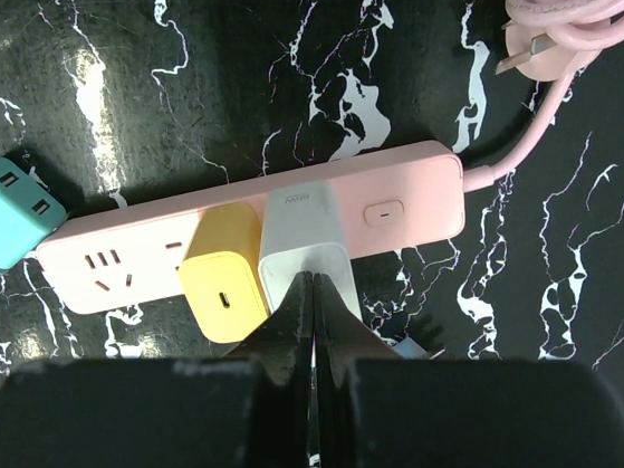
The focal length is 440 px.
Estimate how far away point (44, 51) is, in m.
0.187
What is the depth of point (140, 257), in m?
0.207
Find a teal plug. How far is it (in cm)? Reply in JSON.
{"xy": [7, 212], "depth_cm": 19.3}
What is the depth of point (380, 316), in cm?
26.9
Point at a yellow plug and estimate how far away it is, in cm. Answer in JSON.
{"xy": [218, 270], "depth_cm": 16.1}
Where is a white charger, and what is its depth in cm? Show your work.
Pixel: (303, 232)
Edge pixels: (259, 265), (346, 248)
Span in pixels = sqrt((346 - 259)^2 + (265 - 248)^2) = 89 px
Real span: about 3.0 cm
Depth = focal length * real span / span in pixels = 440 * 3.0 / 89 = 14.8 cm
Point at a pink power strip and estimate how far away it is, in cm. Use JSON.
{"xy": [114, 259], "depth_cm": 20.6}
